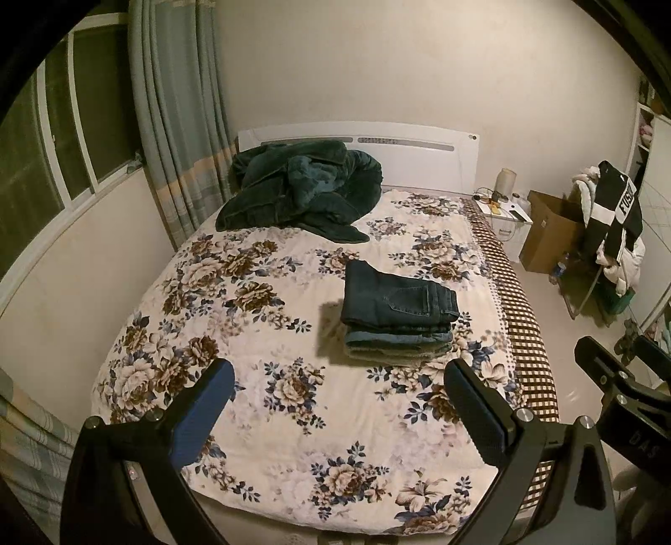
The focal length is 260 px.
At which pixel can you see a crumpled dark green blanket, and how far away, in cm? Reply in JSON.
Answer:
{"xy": [297, 193], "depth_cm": 140.2}

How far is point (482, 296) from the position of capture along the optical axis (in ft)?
3.523

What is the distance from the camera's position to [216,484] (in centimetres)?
56.0

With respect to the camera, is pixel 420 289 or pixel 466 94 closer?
pixel 420 289

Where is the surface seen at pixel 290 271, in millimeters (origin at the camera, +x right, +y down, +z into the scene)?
(-219, -64, 1238)

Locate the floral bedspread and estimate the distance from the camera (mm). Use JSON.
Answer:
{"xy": [268, 418], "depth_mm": 732}

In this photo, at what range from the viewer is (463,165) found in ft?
6.006

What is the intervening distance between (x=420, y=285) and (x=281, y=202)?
3.124 ft

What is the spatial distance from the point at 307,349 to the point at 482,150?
2.154 m

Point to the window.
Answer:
(55, 139)

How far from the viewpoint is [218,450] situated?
2.121 feet

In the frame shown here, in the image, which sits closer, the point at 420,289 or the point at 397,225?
the point at 420,289

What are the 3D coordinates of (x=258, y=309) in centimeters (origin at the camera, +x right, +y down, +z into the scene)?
(-33.0, 10.6, 106.5)

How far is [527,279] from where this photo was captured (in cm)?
203.7

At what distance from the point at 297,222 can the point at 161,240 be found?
108.0 centimetres

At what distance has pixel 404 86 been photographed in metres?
1.566

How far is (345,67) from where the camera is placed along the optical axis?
1533 millimetres

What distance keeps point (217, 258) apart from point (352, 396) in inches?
40.58

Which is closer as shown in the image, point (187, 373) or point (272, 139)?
point (187, 373)

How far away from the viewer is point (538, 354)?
80.0 centimetres
